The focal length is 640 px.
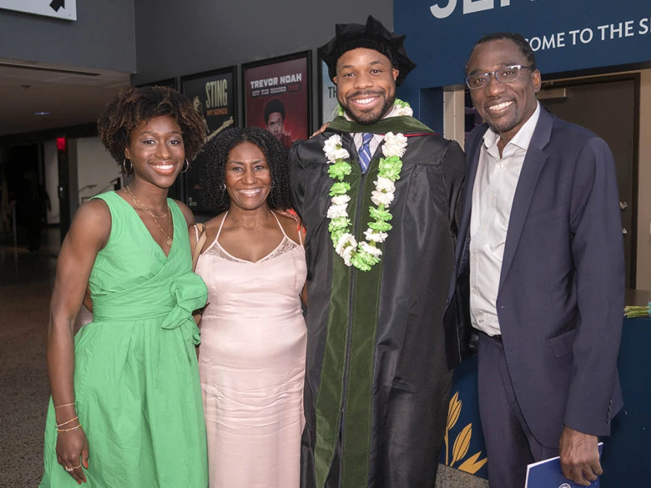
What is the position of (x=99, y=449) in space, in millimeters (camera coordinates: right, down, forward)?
(-703, 639, 2012)

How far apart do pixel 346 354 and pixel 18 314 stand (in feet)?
21.7

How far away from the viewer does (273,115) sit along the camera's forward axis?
446 cm

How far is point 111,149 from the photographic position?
2203mm

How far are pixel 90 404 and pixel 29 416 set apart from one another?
2694 millimetres

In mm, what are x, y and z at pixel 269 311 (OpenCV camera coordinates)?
(-190, 229, 2184)

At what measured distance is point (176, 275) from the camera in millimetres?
2138

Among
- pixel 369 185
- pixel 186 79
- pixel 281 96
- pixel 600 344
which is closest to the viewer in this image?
pixel 600 344

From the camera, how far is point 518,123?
197 cm

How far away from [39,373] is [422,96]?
3835 millimetres

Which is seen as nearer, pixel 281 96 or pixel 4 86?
pixel 281 96

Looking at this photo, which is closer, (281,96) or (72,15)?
(281,96)

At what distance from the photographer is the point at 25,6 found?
4962mm

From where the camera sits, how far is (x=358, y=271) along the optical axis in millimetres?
2032

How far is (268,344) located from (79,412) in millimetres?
622

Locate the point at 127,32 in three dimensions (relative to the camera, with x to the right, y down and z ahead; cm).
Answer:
(-173, -184, 561)

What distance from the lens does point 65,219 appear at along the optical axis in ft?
43.7

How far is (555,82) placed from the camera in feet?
18.7

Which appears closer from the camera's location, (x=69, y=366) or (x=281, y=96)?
(x=69, y=366)

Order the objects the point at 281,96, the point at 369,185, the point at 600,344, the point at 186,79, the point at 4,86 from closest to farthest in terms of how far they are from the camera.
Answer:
the point at 600,344 < the point at 369,185 < the point at 281,96 < the point at 186,79 < the point at 4,86

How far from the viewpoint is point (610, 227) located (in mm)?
1722

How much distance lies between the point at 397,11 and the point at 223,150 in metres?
1.60

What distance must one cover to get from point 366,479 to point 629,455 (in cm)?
140
